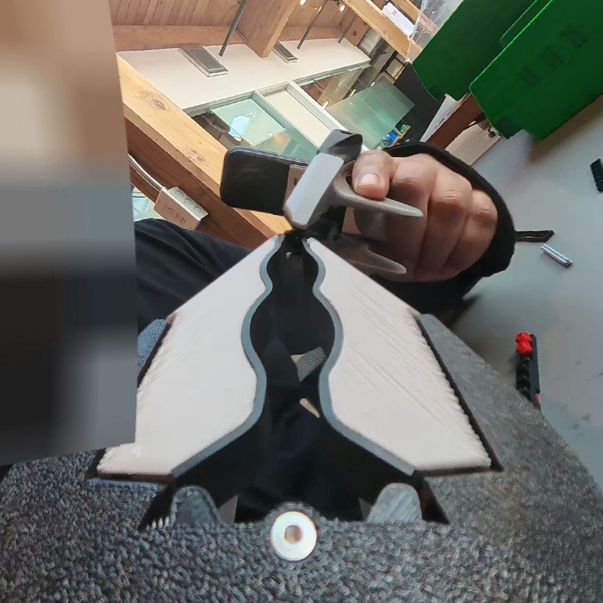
How far into the scene is point (37, 486), counting from the camera?

2.4 inches, roughly.

How far away from the viewer does point (247, 295) sit?

4.1 inches, roughly.

2.7 inches: is point (340, 571) farther than that from the camera?

no

Does point (376, 381) appear closer to the camera than point (501, 111) in this picture?

yes

Nearer to camera: point (328, 283), or point (533, 386)?

Point (328, 283), by the look of it.

